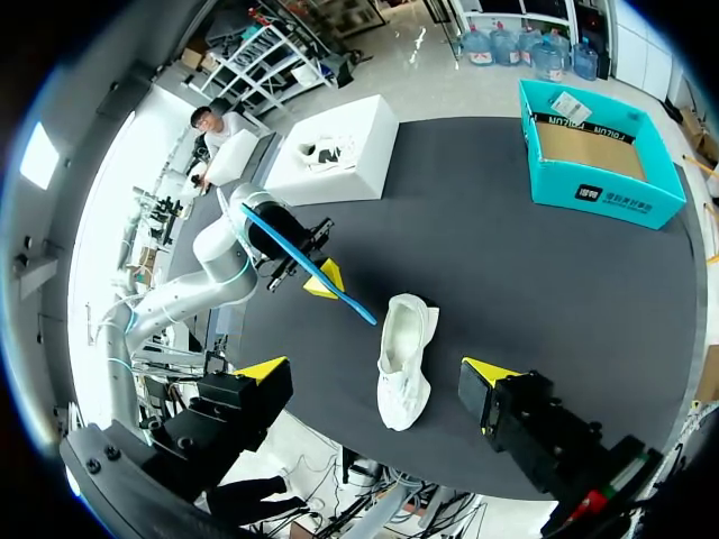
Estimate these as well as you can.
(1) If I drew a straight line from the spot at pixel (273, 311) to the spot at pixel (433, 204), how long would it be (cm)? A rough figure will do. Say it as you would aloud.
Solution: Fifty-nine centimetres
(2) If I drew a straight line from the spot at pixel (347, 112) to the spot at pixel (288, 422), how long would it be (cm)? A rough figure will do. Say it as you would aloud.
Solution: Two hundred five centimetres
(3) If I drew a straight line from the spot at pixel (549, 153) to the spot at pixel (563, 234), how long would it be (cm)? A rough figure will do. Say it as you would aloud.
Solution: Twenty-three centimetres
(4) For the spot at pixel (288, 422) and the spot at pixel (433, 204), whose distance to the camera is larger?
Solution: The spot at pixel (288, 422)
(5) Looking at this photo, is the spot at pixel (549, 153) farther from the camera than the spot at pixel (273, 311)?
Solution: No
(6) So is the spot at pixel (347, 112) further from the camera than 30 centimetres, would you say?
Solution: Yes
(7) Give me the depth of the spot at pixel (563, 234). Answer in cm. A rough figure will do. Say it as you would aloud.
Solution: Thirty-nine centimetres
